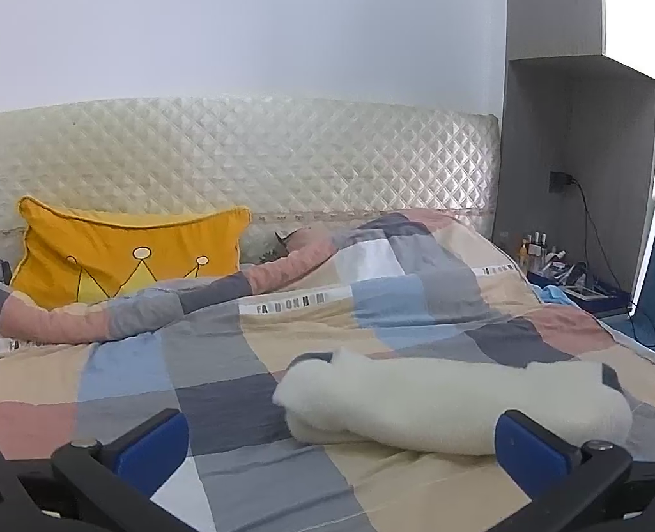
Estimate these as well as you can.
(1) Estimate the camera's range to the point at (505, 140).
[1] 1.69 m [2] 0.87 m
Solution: [1] 1.69 m
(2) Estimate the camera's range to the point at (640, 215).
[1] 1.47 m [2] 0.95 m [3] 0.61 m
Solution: [1] 1.47 m
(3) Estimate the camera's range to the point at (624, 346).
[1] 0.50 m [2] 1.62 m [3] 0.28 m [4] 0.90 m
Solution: [4] 0.90 m
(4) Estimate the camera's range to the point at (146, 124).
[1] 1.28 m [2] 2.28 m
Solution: [1] 1.28 m
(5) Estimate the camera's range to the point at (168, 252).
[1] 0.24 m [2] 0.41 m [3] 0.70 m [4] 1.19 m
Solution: [4] 1.19 m
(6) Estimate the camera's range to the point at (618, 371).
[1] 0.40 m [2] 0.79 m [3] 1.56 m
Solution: [2] 0.79 m
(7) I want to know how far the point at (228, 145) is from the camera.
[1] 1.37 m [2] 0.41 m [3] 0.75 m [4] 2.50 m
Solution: [1] 1.37 m
